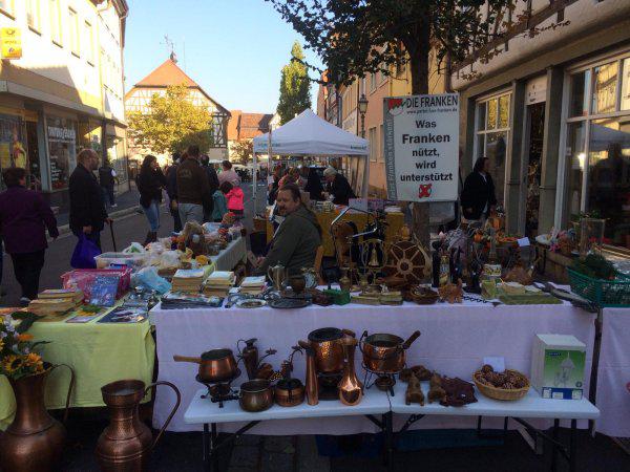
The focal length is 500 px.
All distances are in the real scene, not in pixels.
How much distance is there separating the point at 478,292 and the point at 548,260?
3985 millimetres

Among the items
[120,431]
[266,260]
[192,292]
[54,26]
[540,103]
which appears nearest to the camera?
[120,431]

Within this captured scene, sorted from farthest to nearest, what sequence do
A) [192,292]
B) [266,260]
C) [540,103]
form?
[540,103]
[266,260]
[192,292]

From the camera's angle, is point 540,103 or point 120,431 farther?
point 540,103

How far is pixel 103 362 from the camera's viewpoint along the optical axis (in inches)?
124

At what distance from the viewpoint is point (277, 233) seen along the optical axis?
4184 mm

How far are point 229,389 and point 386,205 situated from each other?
6.96 metres

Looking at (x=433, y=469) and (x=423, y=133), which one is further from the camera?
(x=423, y=133)

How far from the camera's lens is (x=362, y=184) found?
13.4m

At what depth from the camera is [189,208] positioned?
25.2 ft

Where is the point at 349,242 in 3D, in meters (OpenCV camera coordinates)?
(0.26, 0.05, 3.77)

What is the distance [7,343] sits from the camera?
9.28 ft

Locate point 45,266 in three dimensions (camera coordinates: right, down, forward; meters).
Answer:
(-4.47, 0.51, 8.23)

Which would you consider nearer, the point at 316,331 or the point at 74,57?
the point at 316,331

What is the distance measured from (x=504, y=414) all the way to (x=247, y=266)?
489cm

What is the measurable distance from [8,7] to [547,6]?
11.7 m

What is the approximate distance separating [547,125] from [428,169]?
4.48 metres

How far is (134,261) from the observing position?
4461mm

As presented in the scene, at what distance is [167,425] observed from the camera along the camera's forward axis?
292cm

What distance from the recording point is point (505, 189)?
379 inches

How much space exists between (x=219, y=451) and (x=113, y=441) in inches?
30.1

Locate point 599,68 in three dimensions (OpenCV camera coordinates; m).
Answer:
(3.87, -2.28, 6.75)

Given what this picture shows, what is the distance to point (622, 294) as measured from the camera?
3082 mm
